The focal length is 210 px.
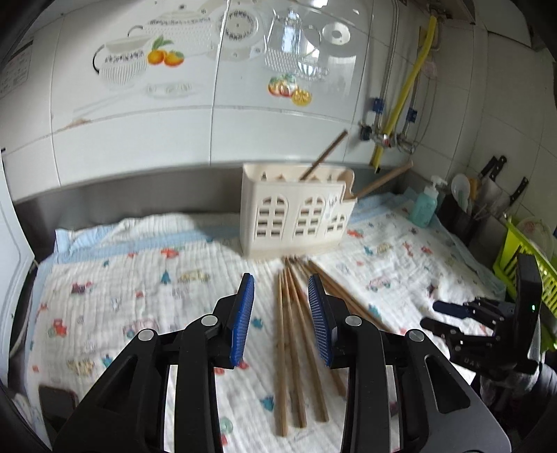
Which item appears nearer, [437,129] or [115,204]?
[115,204]

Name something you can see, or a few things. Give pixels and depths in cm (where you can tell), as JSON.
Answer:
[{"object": "dark utensil stand", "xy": [460, 213], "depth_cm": 48.1}, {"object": "green rack", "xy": [510, 243]}, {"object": "cream utensil holder", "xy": [296, 213], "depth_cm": 31.7}, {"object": "teal soap bottle", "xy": [425, 206], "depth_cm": 52.1}]

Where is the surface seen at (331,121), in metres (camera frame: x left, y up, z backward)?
(-0.116, 0.239, -0.444)

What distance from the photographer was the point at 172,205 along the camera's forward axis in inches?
14.39

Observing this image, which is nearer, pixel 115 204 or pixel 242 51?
pixel 242 51

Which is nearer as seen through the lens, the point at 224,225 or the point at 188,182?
the point at 188,182

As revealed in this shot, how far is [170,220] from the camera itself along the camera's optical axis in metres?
0.355

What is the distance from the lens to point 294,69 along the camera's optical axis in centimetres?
33.8

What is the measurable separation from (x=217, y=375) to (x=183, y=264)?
18.3 cm

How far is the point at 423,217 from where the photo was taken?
1.754 ft

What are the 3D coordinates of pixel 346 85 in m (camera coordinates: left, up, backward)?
(-0.150, 0.322, -0.400)

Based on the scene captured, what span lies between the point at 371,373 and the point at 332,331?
0.076 ft

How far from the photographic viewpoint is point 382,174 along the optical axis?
0.587 meters

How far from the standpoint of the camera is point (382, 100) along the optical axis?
415 mm

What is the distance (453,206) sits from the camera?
1.664 ft

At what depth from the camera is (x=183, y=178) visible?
34.9cm

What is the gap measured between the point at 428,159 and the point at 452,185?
12.9cm

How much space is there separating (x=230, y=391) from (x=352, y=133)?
56.9 centimetres
